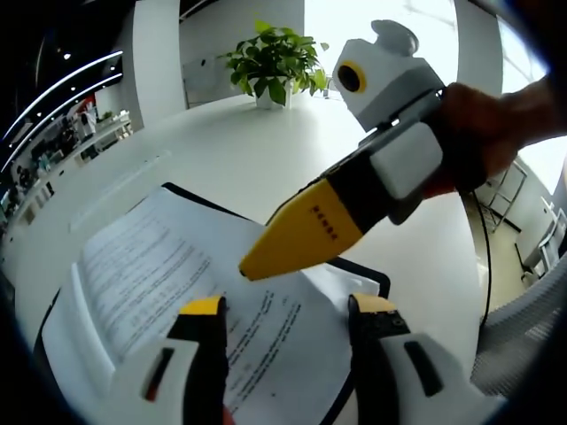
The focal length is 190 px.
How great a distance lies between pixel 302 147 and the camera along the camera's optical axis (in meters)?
0.326

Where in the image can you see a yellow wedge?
(301, 235)

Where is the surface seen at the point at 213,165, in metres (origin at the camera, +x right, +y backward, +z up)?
(-0.118, -0.282, 0.077)

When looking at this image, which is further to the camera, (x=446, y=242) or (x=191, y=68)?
(x=191, y=68)

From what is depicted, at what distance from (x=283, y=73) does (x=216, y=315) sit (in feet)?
2.068

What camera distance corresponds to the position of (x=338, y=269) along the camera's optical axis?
0.455 feet

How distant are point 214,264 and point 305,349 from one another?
0.094m

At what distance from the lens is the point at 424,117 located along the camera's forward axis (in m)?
0.065

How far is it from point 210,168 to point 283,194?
5.45 inches

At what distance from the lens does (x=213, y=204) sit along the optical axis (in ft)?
0.676

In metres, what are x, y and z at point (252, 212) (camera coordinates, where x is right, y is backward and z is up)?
(-0.036, -0.197, -0.001)

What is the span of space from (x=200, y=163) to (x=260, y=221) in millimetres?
185

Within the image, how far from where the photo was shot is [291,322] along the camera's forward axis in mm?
105

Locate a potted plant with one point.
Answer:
(275,62)

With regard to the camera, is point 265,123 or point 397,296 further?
point 265,123

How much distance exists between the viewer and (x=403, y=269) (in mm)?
141

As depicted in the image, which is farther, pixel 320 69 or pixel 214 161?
pixel 320 69

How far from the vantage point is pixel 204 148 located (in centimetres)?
34.4

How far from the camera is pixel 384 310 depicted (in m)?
0.081
